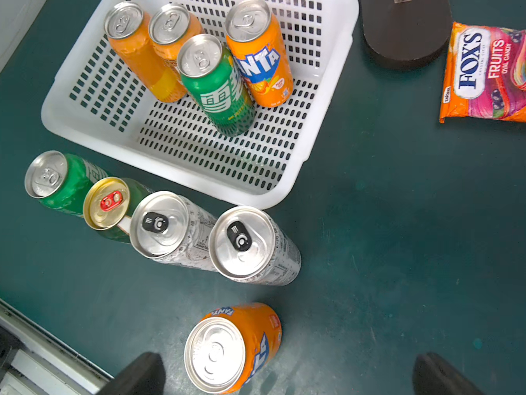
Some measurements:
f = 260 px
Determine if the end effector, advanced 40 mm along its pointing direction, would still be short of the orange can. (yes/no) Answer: Yes.
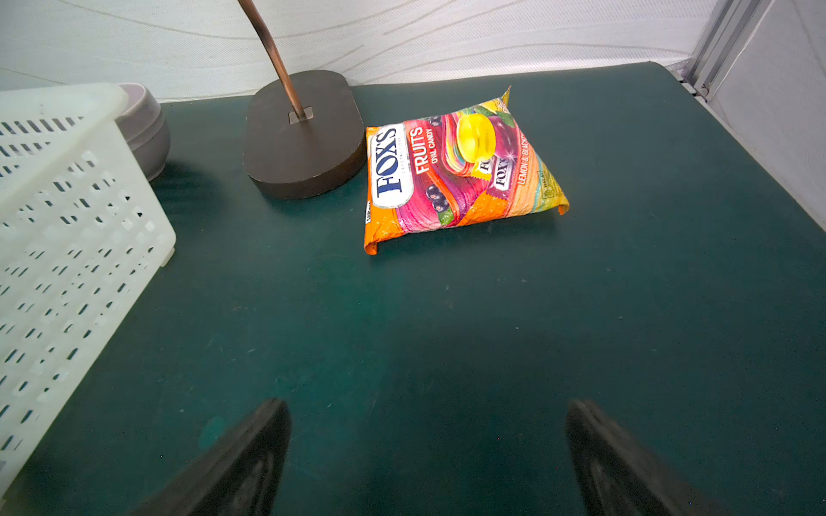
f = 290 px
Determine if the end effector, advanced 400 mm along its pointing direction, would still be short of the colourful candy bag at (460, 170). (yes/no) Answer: No.
